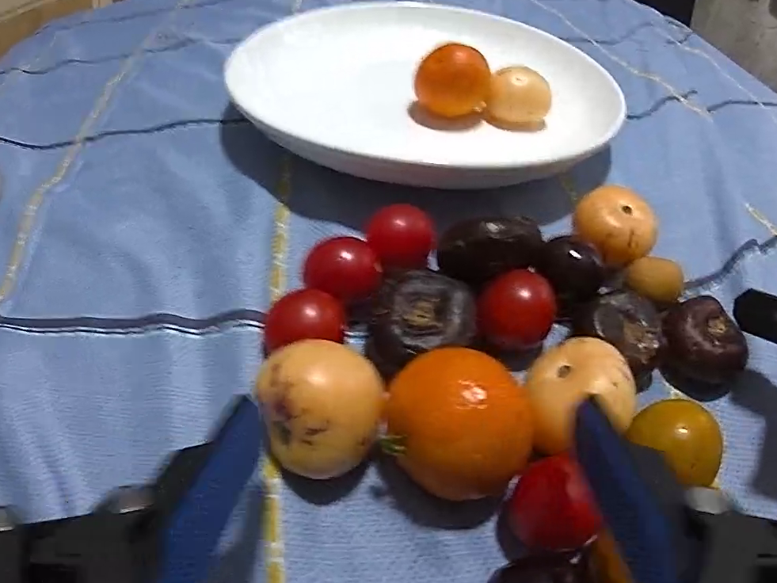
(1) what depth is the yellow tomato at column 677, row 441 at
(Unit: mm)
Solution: 128
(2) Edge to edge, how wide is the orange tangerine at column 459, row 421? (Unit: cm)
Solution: 4.1
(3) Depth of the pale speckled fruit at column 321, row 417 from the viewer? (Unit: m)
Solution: 0.127
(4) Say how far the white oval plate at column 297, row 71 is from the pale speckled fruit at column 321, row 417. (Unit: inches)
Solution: 10.5
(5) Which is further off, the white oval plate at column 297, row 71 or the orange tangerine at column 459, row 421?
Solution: white oval plate
